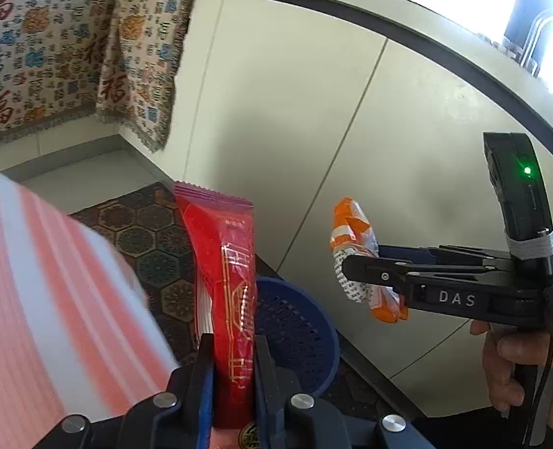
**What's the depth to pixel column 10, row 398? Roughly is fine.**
The camera is 11 cm from pixel column 10, row 398.

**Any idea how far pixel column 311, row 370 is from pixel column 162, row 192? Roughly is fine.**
About 82 cm, straight-line.

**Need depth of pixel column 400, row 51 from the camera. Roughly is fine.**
I'd estimate 41 cm.

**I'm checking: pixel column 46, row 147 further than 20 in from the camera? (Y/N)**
Y

